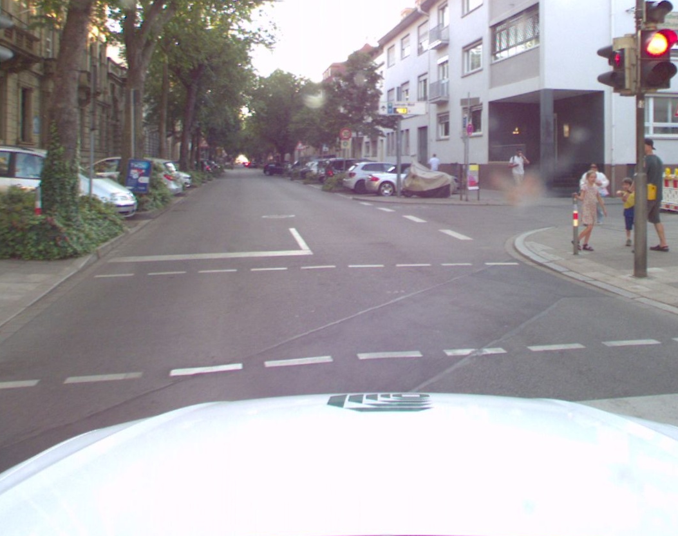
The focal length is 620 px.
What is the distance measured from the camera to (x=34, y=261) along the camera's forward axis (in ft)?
30.1

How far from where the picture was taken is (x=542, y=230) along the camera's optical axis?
1261 cm

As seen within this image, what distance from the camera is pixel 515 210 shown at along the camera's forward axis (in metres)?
18.0

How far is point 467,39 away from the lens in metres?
29.4

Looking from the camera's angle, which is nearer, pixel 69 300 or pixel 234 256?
pixel 69 300

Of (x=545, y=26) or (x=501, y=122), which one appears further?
(x=501, y=122)

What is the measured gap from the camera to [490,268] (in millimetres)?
8776

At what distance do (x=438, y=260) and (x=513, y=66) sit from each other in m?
18.4

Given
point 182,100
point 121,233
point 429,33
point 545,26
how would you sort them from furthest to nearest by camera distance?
point 182,100 > point 429,33 > point 545,26 > point 121,233

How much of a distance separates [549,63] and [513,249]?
1438cm

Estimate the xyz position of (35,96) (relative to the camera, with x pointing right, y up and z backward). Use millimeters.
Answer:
(-13262, 7442, -27216)

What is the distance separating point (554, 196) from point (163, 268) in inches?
689

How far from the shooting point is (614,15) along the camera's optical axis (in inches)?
865

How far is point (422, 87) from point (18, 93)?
2313 cm

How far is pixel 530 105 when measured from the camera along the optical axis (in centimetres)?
2769

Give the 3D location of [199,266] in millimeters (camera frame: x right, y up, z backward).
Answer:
(-1952, 60, -9129)

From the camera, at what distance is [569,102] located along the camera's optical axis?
82.5 feet

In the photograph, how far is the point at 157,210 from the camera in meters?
17.1

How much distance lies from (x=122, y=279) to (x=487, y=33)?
77.2 ft

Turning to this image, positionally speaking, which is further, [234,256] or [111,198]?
[111,198]

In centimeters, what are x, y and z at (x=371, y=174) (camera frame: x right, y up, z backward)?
(142, 385, -2573)

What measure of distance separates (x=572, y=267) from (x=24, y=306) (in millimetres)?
6833

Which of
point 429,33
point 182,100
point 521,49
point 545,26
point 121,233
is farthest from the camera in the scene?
point 182,100
